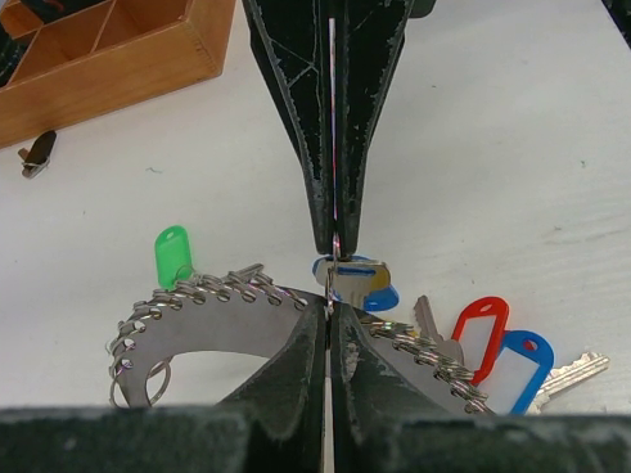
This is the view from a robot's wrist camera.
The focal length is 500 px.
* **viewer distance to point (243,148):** 33.7 cm
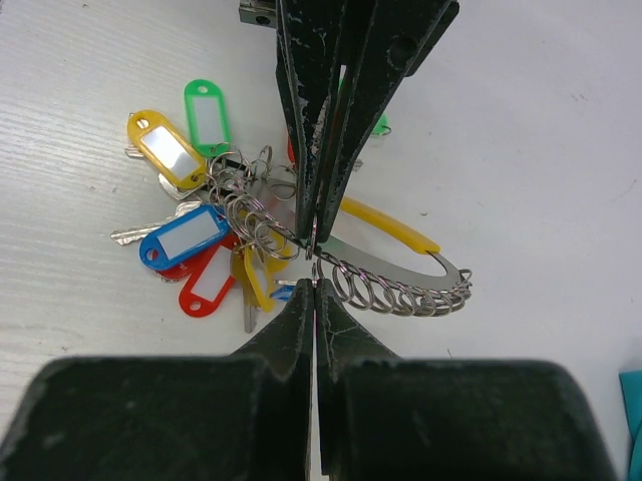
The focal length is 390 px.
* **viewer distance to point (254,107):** 23.9 cm
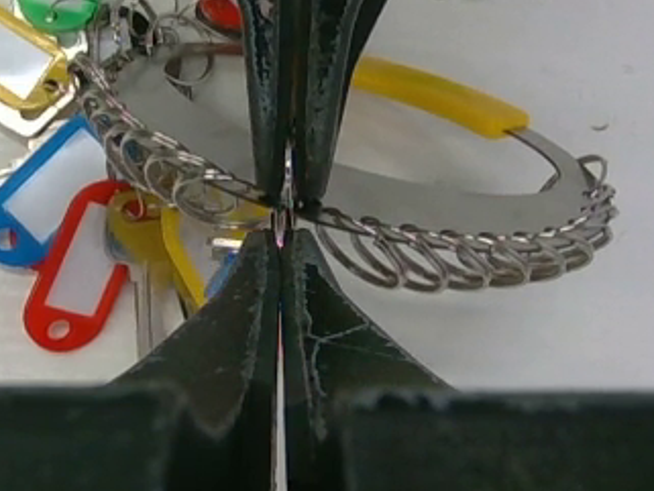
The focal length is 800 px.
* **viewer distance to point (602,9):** 27.7 cm
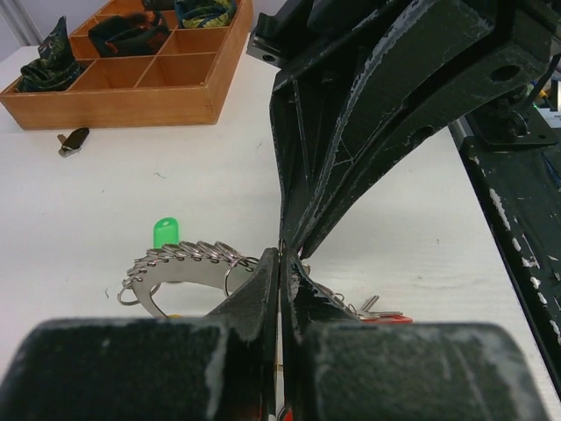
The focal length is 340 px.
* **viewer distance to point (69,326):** 3.4 cm
